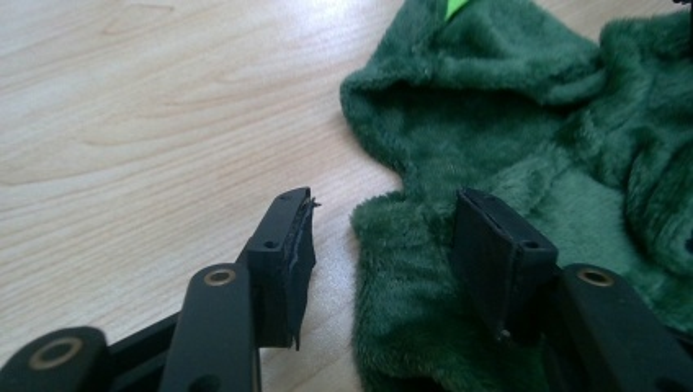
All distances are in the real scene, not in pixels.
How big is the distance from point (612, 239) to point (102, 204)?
0.168 metres

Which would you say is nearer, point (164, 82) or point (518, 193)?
point (518, 193)

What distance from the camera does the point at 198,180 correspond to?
0.127m

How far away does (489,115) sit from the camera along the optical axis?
0.450 feet

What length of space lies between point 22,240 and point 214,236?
0.203 ft

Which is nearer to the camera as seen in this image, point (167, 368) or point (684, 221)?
point (167, 368)

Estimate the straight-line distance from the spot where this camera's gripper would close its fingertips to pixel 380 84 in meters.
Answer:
0.048

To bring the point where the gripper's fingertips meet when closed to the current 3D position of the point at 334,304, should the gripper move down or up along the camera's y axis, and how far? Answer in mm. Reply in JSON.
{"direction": "down", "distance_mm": 27}

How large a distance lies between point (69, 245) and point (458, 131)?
14.2 centimetres

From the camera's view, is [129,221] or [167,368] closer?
[167,368]

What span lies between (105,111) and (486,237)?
0.144 m

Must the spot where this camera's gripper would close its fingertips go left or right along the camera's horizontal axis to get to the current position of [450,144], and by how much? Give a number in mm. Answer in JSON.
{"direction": "right", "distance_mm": 29}

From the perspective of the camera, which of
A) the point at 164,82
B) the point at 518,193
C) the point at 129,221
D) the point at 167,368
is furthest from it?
the point at 164,82

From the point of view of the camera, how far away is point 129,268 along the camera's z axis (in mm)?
113

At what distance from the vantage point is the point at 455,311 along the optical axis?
0.091 m

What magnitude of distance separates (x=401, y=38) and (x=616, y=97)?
0.075 m

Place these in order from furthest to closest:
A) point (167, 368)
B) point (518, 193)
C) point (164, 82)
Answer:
point (164, 82) → point (518, 193) → point (167, 368)

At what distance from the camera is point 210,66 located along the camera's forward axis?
149 mm

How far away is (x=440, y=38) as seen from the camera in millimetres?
120

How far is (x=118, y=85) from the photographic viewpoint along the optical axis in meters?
0.142

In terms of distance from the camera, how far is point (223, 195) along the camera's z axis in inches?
4.92

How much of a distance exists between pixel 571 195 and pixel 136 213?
0.477 feet

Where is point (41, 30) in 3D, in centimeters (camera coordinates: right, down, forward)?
(-13.2, -7.2, 15.2)

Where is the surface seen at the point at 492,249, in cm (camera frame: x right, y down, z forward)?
(3.1, 1.1, 7.4)

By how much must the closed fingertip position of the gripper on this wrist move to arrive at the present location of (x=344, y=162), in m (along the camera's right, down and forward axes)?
(-0.011, -0.020, 0.020)

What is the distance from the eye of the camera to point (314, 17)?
0.164 meters

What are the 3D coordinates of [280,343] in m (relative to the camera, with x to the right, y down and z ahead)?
(-0.014, 0.032, 0.076)
